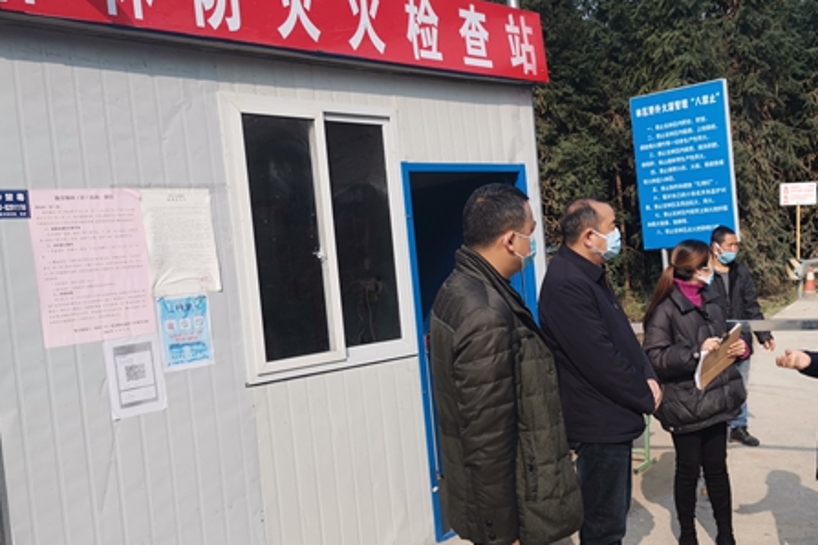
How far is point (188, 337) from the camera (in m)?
3.684
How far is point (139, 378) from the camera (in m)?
3.523
